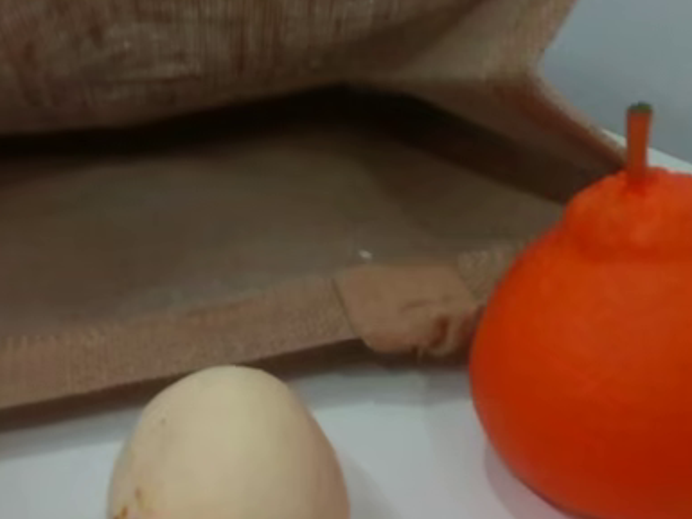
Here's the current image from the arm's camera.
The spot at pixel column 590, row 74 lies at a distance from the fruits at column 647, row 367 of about 30.5 cm.
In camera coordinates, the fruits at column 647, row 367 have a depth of 24.7 cm.
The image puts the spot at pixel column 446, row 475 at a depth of 29.3 cm.
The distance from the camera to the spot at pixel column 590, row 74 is 52.6 cm.
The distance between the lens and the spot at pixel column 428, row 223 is 40.2 cm.
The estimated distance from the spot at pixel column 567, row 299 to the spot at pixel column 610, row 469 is 3.9 cm.
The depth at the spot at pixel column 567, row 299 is 25.9 cm.
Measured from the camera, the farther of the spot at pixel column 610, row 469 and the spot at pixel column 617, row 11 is the spot at pixel column 617, row 11.
